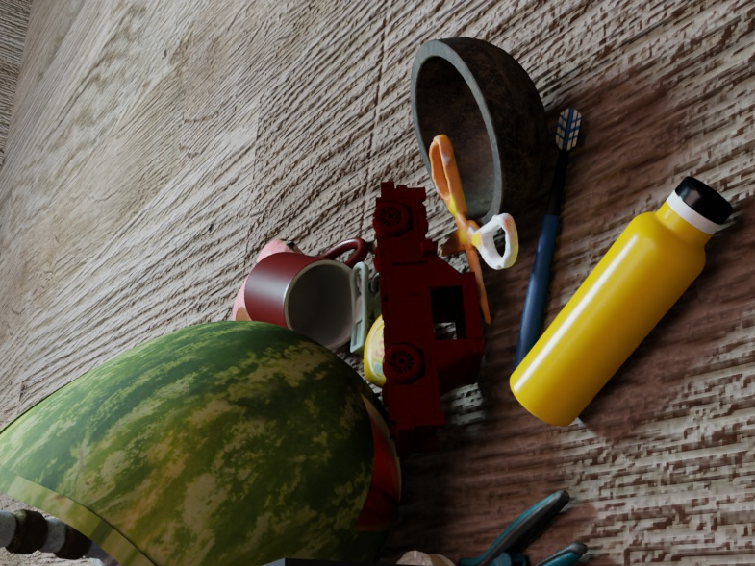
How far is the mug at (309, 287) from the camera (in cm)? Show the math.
Edges: (233, 305), (353, 305)
Real size parallel to the image plane ≈ 9.9 cm
Size in pixels = 353 − 233 = 120 px
Focal length ≈ 880 px
Distance = focal length × real size / size in pixels = 880 × 9.9 / 120 = 72.6 cm
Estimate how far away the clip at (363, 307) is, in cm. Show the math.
Edges: (362, 261), (360, 349)
Real size parallel to the image plane ≈ 6.8 cm
Size in pixels = √((362 − 360)² + (349 − 261)²) = 88 px
Distance = focal length × real size / size in pixels = 880 × 6.8 / 88 = 68.0 cm
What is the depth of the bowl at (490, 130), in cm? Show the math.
Edges: (480, 39), (480, 222)
Real size parallel to the image plane ≈ 11.5 cm
Size in pixels = 222 − 39 = 183 px
Distance = focal length × real size / size in pixels = 880 × 11.5 / 183 = 55.3 cm
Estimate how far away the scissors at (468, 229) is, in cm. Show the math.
Edges: (440, 134), (489, 322)
Real size parallel to the image plane ≈ 12.2 cm
Size in pixels = √((489 − 440)² + (322 − 134)²) = 194 px
Distance = focal length × real size / size in pixels = 880 × 12.2 / 194 = 55.3 cm
